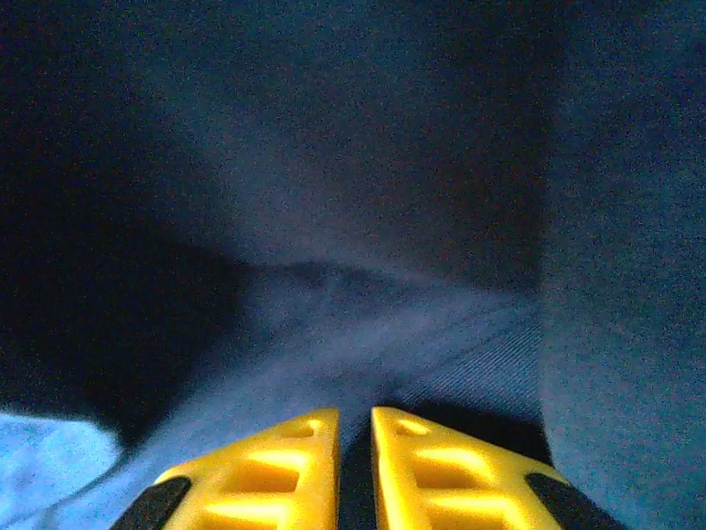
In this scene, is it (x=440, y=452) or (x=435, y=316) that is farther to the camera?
(x=435, y=316)

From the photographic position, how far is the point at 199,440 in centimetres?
11.0

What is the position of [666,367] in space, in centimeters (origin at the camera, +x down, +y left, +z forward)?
(2.3, -7.2, 9.6)

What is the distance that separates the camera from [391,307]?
0.116m

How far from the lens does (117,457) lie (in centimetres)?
11.3

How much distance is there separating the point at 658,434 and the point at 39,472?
155 millimetres

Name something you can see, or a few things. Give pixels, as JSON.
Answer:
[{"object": "shirt", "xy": [363, 220]}]

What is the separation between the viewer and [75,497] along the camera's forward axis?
113 millimetres

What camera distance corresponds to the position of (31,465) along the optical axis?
4.69 inches

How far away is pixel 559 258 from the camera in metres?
0.112

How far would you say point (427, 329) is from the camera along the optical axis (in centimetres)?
11.3

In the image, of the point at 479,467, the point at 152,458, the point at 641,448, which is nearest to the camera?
the point at 479,467

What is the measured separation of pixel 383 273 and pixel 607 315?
56mm

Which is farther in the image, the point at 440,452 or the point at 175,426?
the point at 175,426

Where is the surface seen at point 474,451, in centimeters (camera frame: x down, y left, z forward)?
(3.0, -2.1, 7.0)

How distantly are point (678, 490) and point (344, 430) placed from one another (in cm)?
7.1

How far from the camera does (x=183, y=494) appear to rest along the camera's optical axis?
0.060m

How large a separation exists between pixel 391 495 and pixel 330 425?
0.023 m
